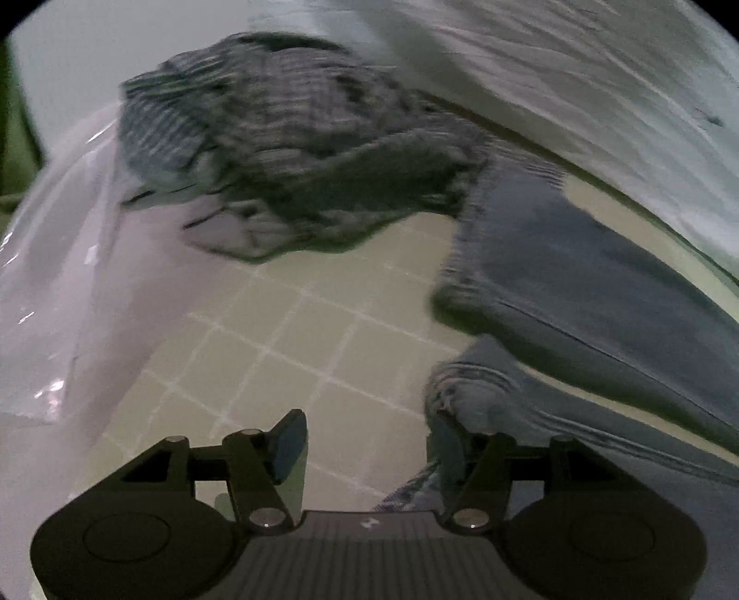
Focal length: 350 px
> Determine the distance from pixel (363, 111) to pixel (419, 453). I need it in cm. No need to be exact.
I get 22 cm.
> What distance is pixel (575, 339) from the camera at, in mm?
Around 203 mm.
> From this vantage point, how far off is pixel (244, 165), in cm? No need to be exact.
20 cm from the camera.
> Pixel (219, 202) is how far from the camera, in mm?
That's 227 mm.
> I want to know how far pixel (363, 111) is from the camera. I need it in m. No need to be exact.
The camera is 0.20 m from pixel (363, 111).
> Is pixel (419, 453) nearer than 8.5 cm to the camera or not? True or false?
False
